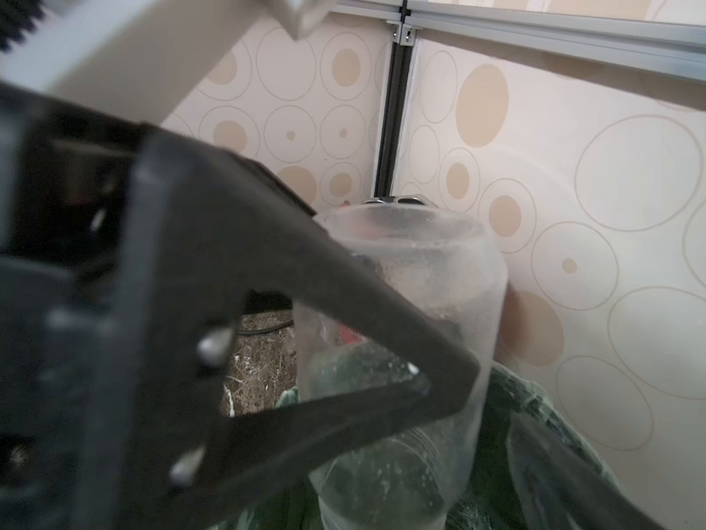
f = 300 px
Is the camera closer to point [694, 491] than to point [73, 34]?
=> No.
Looking at this photo, what's the depth of point [629, 229] (m)? Number only.
=> 0.295
Point [694, 491] to point [436, 70], how far (m)? Number only.
=> 0.601
please estimate depth for point [260, 142]
Give it in m. Number only.
=> 0.580
So how far away from us is point [620, 443] in this picture (m)? Number only.
=> 0.338
delta depth point [436, 70] vs point [638, 301] (m)? Number only.
=> 0.206
I need the actual distance from point [260, 142] to point [620, 443], not the on-screen one. Give it in m. Number only.
=> 0.690
